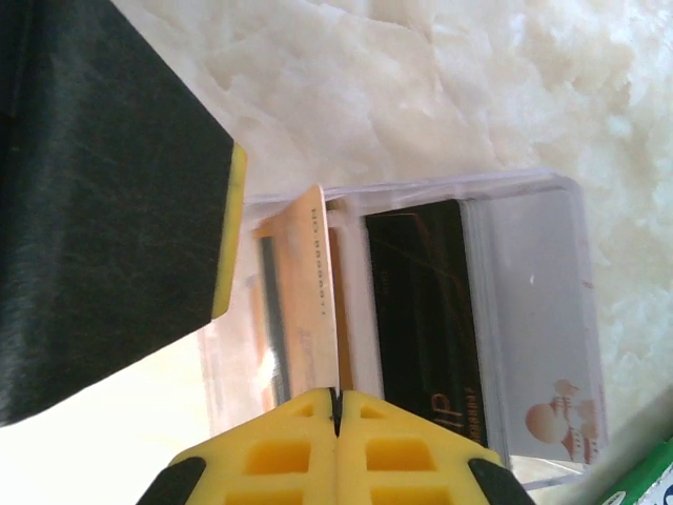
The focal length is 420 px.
1. Which has the larger distance to the camera, point (592, 205) or point (339, 104)?
Point (592, 205).
2. Which has the larger distance to the camera, point (625, 342) or point (221, 21)?
Point (625, 342).
3. Which has the larger distance to the camera, point (259, 100) or point (470, 189)?
Point (470, 189).
4. Tell me the distance from the viewpoint to point (647, 470).
8.2 inches.
